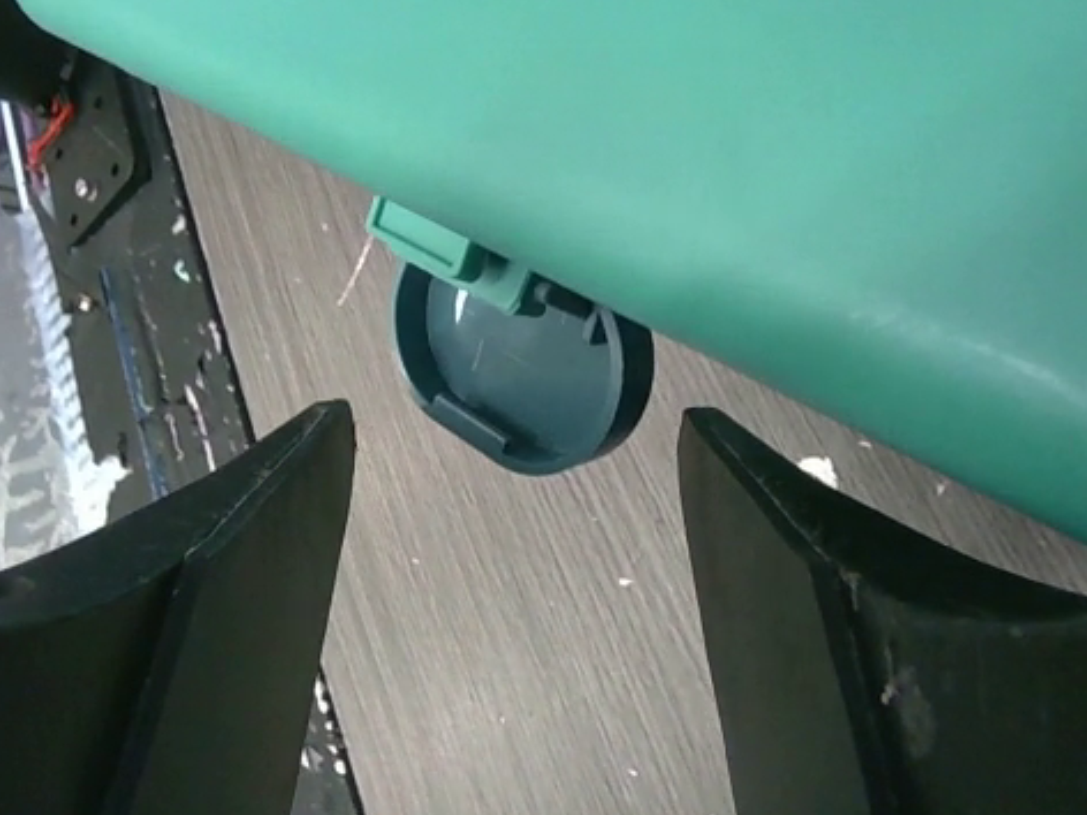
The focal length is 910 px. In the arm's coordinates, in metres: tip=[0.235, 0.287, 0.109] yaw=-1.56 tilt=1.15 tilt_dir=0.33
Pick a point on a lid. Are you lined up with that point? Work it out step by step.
Lid: pixel (542, 385)
Where the gripper would land if it went straight down: (513, 424)
Gap right in the image ≈ 0.012 m
Gap up in the image ≈ 0.005 m
Image right, in the arm's axes = (cos(yaw), sin(yaw)) = (cos(-1.56), sin(-1.56)) = (0.011, -1.000)
Image up, in the arm's axes = (-sin(yaw), cos(yaw)) = (1.000, 0.011)
Move = gap right · image right + gap up · image up = 0.012 · (0.011, -1.000) + 0.005 · (1.000, 0.011) = (0.005, -0.012) m
New position = tip + move = (0.235, 0.287) + (0.005, -0.012) = (0.240, 0.275) m
Distance to move = √(0.005² + (-0.012)²) = 0.013 m
Lined up (within 0.02 m)? 0.013 < 0.02, so yes
